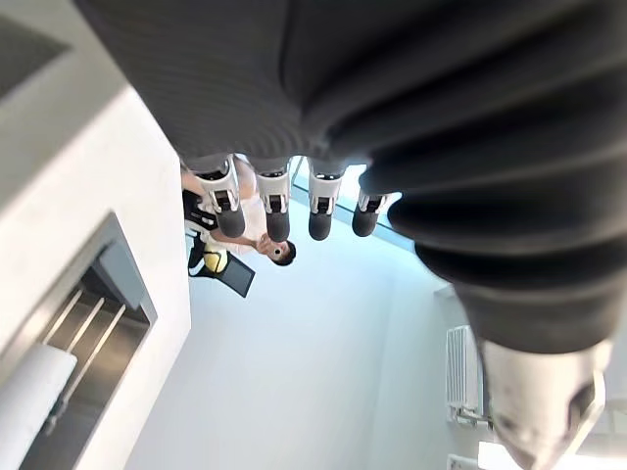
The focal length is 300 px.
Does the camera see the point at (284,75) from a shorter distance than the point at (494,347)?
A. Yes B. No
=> A.
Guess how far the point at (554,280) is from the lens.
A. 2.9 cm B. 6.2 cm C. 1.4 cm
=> B.
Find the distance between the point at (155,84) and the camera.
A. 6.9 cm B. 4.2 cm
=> A.
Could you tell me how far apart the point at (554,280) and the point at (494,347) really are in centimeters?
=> 3.1 cm
